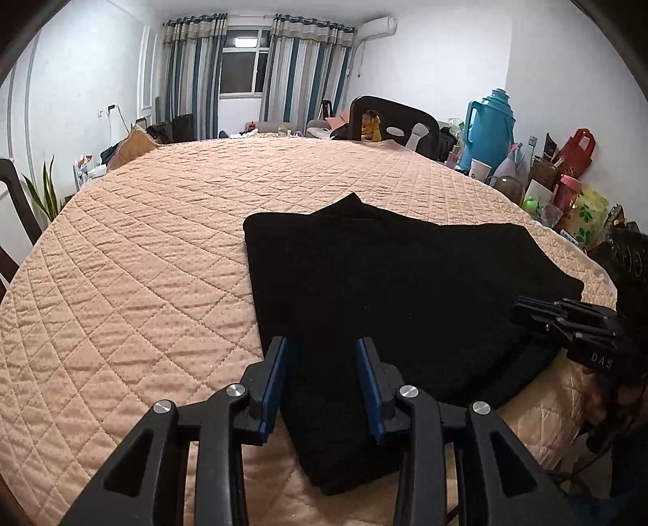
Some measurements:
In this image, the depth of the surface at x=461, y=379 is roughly 13 cm.
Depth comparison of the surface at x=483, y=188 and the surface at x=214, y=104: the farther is the surface at x=214, y=104.
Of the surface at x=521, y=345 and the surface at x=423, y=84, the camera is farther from the surface at x=423, y=84.
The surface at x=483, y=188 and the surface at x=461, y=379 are 58 cm apart.
